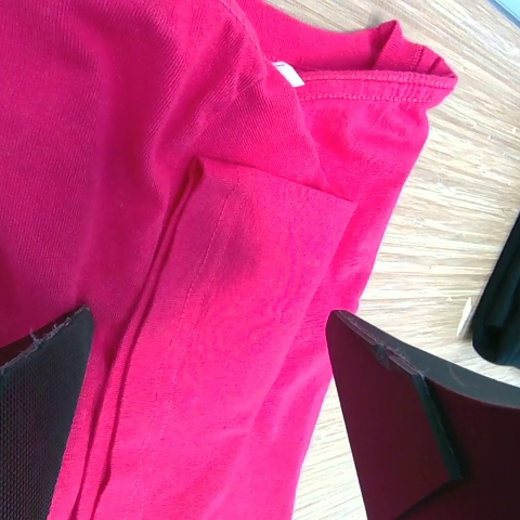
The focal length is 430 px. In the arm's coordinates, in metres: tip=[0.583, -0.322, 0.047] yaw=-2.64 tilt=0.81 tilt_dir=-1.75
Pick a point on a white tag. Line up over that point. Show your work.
White tag: pixel (283, 67)
Where the gripper would land: (197, 306)
Error right in the image: about 0.035 m
Error up in the image: about 0.083 m
Image right, in the arm's axes = (cos(yaw), sin(yaw)) = (cos(-2.64), sin(-2.64)) = (-0.877, -0.481)
Image up, in the arm's axes = (-sin(yaw), cos(yaw)) = (0.481, -0.877)
Move = error right * image right + error up * image up = 0.035 * (-0.877, -0.481) + 0.083 * (0.481, -0.877) = (0.009, -0.090) m
Goal = tip + move = (0.583, -0.322) + (0.009, -0.090) = (0.592, -0.412) m
Length of the move = sqrt(0.009^2 + (-0.090)^2) = 0.090 m
Lined up already (within 0.02 m)? 0.090 >= 0.02, so no
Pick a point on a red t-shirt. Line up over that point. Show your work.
Red t-shirt: pixel (117, 157)
Where the gripper would land: (197, 306)
Error right in the image: about -0.027 m
Error up in the image: about 0.053 m
Image right, in the arm's axes = (cos(yaw), sin(yaw)) = (cos(-2.64), sin(-2.64)) = (-0.877, -0.481)
Image up, in the arm's axes = (-sin(yaw), cos(yaw)) = (0.481, -0.877)
Move = error right * image right + error up * image up = -0.027 * (-0.877, -0.481) + 0.053 * (0.481, -0.877) = (0.049, -0.033) m
Goal = tip + move = (0.583, -0.322) + (0.049, -0.033) = (0.632, -0.355) m
Length of the move = sqrt(0.049^2 + (-0.033)^2) = 0.059 m
Lined up already (within 0.02 m)? 0.059 >= 0.02, so no
